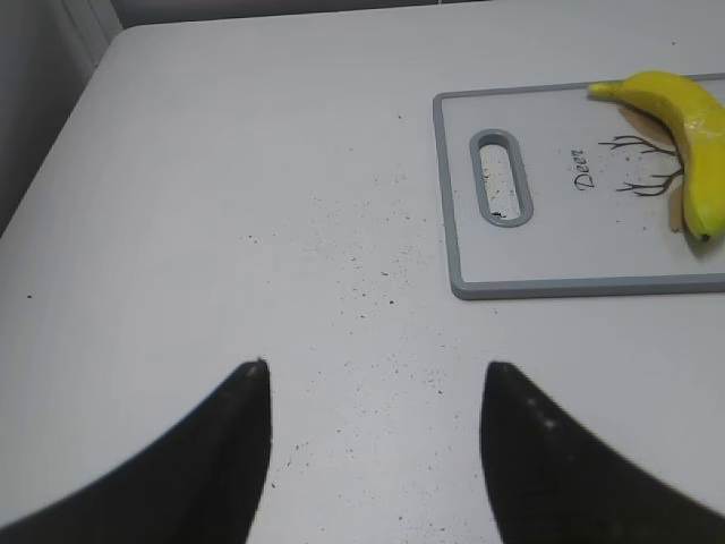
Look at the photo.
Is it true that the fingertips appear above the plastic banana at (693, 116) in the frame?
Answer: no
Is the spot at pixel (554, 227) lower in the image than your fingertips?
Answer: no
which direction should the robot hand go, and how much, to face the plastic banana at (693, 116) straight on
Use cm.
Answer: 24.4 centimeters to the right; 2.2 centimeters up
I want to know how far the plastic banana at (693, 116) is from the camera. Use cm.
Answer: ~42.6 centimeters
